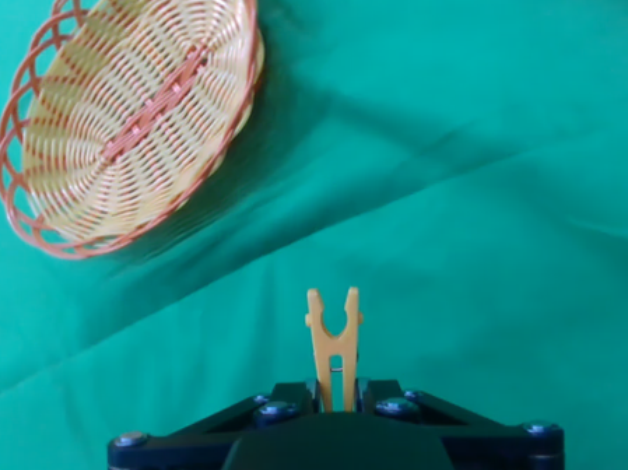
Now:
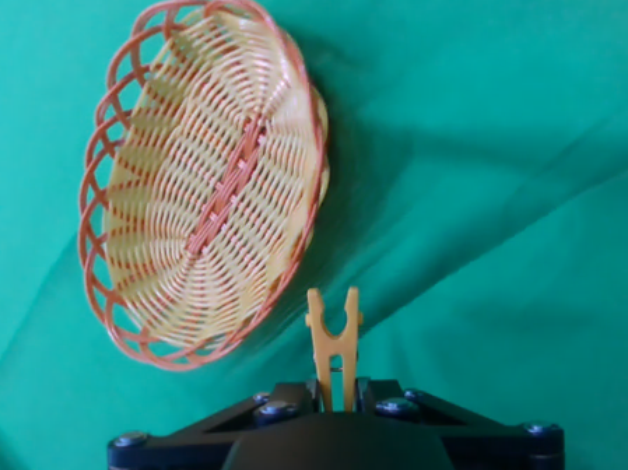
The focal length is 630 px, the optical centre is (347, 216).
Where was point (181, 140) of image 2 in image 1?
[125, 52]
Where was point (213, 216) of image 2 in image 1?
[135, 129]
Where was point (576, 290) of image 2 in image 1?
[427, 259]
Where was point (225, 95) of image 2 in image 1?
[179, 21]
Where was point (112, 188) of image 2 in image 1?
[48, 78]
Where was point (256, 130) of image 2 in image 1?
[198, 60]
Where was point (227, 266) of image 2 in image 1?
[135, 177]
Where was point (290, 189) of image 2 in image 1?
[212, 120]
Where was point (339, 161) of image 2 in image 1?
[262, 106]
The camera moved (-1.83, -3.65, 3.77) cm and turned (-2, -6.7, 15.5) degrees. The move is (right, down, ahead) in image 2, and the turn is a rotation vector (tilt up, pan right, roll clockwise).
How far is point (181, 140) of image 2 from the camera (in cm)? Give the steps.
Same point in image 1: (125, 52)
Lens distortion: small
Corrected for the turn = (125, 52) rotated by (2, 6.7, -15.5) degrees = (166, 89)
Shift in y = 89 - 140 = -51 px
Pixels from centre = 89 - 216 = -127 px
Depth = (focal length * move down - pixels from centre * move ahead) / shift = (630 * (-3.65) - (-127) * 3.77) / (-51) = (-2299.5 - (-478.79)) / (-51) = -1820.71 / (-51) = 35.7 cm
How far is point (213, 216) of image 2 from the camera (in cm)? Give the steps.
Same point in image 1: (135, 129)
Lens distortion: small
Corrected for the turn = (135, 129) rotated by (2, 6.7, -15.5) degrees = (195, 158)
Shift in y = 158 - 216 = -58 px
Pixels from centre = 158 - 216 = -58 px
Depth = (focal length * move down - pixels from centre * move ahead) / shift = (630 * (-3.65) - (-58) * 3.77) / (-58) = (-2299.5 - (-218.66)) / (-58) = -2080.84 / (-58) = 35.9 cm
